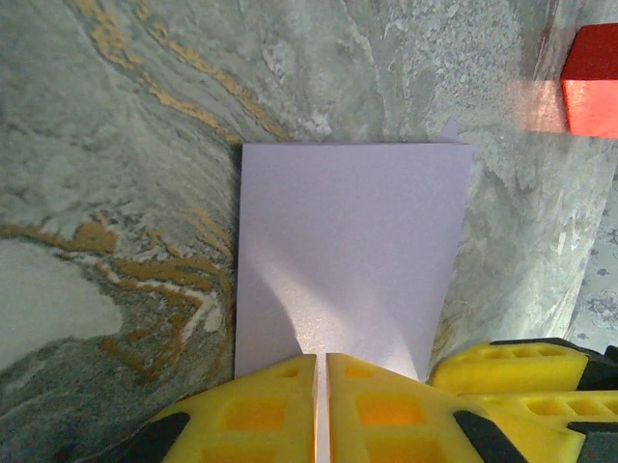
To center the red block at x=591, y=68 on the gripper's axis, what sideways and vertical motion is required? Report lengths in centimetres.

13.1 cm to the right, 6.5 cm up.

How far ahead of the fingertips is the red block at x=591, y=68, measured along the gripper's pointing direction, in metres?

0.130 m.

